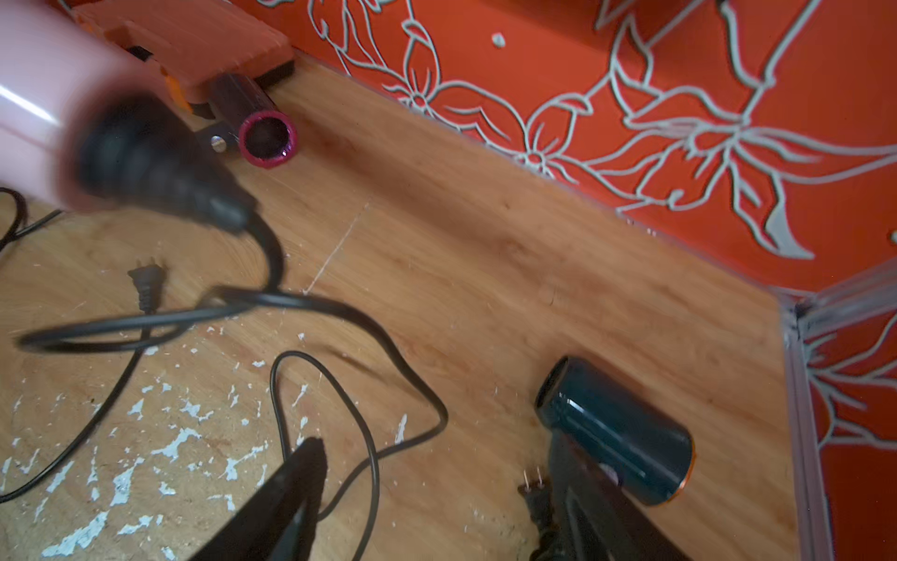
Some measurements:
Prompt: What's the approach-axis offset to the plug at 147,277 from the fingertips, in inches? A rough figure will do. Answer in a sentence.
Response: The forward distance from the fingertips along the approach axis to the plug at 147,277 is 9 inches.

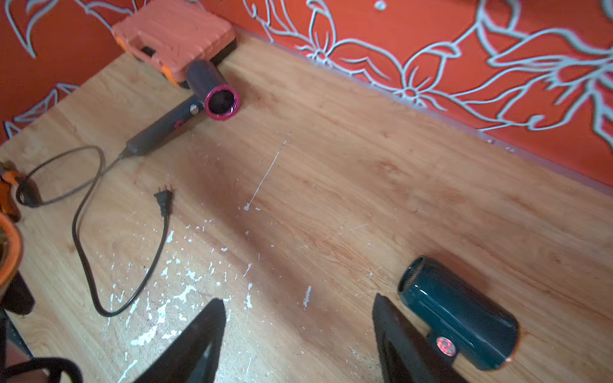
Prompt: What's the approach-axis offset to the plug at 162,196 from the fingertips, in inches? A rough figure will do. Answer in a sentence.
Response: The forward distance from the fingertips along the approach axis to the plug at 162,196 is 11 inches.

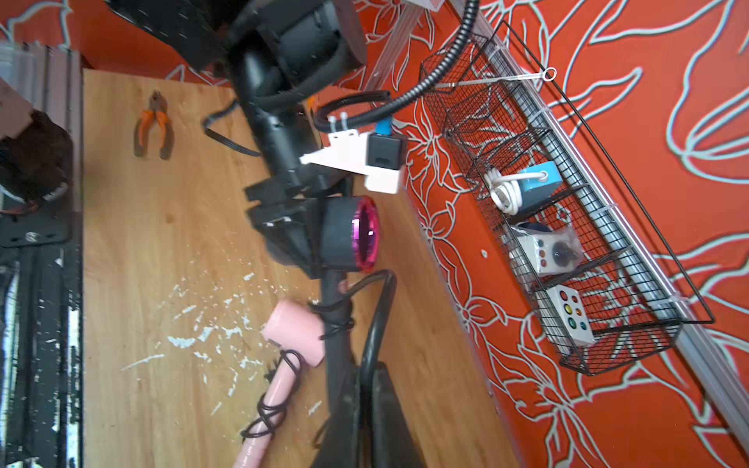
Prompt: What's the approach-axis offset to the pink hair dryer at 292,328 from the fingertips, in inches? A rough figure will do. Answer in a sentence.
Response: The forward distance from the fingertips along the approach axis to the pink hair dryer at 292,328 is 10 inches.

